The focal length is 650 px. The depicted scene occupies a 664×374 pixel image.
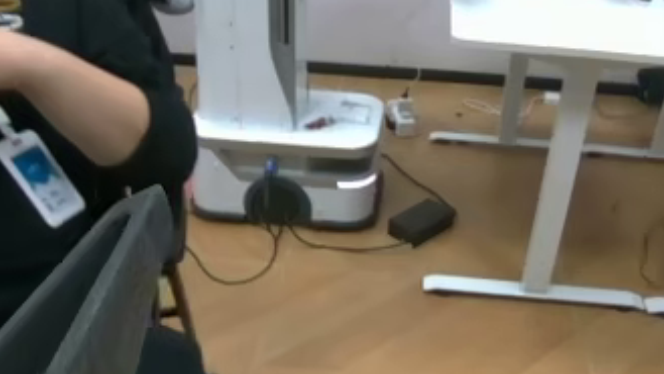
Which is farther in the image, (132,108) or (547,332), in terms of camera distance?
(547,332)

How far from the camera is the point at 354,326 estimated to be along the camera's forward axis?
5.337ft

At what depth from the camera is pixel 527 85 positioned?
10.352 feet

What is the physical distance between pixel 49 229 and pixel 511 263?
1.41 meters

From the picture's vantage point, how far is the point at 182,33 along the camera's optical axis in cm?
329.3

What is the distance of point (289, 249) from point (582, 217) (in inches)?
38.22

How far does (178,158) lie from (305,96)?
4.075 ft

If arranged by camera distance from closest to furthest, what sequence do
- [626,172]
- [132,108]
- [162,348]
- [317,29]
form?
[162,348], [132,108], [626,172], [317,29]

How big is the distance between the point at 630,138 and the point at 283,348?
6.076 feet

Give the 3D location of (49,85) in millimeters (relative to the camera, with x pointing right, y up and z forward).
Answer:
(-290, 103, 701)

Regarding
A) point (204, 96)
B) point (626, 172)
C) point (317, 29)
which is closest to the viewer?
point (204, 96)

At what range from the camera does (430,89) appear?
310.1cm

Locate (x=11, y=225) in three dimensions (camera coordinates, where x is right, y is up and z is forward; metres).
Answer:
(-0.348, -0.043, 0.729)

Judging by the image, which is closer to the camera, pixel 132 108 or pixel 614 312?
pixel 132 108

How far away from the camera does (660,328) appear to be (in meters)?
1.62

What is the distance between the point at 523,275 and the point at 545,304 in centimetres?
13.2

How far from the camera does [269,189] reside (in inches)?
76.45

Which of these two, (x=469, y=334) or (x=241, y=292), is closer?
(x=469, y=334)

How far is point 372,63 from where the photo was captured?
128.87 inches

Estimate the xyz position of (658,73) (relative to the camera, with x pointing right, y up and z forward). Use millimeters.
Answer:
(1496, 517, 2919)

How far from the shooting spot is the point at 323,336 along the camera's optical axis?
159.6 centimetres

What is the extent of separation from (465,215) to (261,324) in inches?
31.80

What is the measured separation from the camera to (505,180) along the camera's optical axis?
231.3 cm
